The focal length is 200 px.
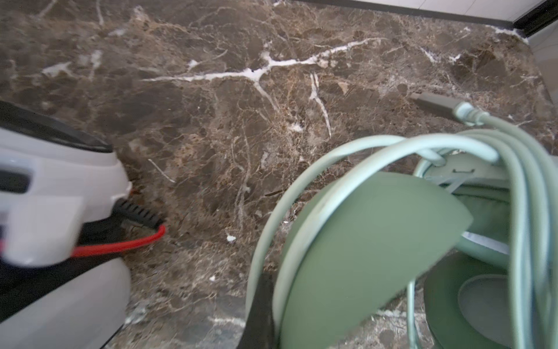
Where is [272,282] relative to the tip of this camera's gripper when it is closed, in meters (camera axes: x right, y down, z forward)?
(-0.001, -0.007, -0.009)

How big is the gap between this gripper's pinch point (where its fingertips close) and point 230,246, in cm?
7.9

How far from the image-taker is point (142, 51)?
0.580 feet

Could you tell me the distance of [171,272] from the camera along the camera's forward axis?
0.150m

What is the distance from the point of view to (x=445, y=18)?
303 mm

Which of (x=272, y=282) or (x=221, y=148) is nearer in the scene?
(x=272, y=282)

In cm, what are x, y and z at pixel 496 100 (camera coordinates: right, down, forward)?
(32.2, -10.2, 28.6)

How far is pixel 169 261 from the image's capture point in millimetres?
151

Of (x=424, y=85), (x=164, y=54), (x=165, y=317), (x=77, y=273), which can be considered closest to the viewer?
(x=77, y=273)

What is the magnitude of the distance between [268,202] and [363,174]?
0.115m

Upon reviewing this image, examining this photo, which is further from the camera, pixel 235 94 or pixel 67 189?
pixel 235 94

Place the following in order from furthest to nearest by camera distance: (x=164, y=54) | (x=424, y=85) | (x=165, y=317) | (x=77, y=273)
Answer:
(x=424, y=85), (x=164, y=54), (x=165, y=317), (x=77, y=273)

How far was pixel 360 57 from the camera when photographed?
239 millimetres

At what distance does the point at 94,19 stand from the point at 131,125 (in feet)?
0.322

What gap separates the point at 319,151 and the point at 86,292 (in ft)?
0.607

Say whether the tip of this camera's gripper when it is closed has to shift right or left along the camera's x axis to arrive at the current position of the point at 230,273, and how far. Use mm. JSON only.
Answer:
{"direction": "left", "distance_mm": 37}

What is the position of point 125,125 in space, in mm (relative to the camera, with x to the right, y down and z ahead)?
(-125, -38, 162)

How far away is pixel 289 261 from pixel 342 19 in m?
0.285

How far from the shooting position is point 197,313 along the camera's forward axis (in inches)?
5.85

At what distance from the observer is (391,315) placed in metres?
0.185

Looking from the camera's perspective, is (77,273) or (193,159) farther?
(193,159)

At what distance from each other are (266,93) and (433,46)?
26.2 cm

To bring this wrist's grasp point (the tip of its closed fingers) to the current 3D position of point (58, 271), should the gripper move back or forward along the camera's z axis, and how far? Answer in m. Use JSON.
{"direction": "back", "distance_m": 0.017}

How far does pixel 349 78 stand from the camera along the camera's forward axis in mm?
228

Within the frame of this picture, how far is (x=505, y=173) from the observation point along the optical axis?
0.082 metres

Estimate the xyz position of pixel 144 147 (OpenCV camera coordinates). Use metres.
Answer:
(-0.110, -0.021, 0.162)

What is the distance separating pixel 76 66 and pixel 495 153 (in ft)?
0.916
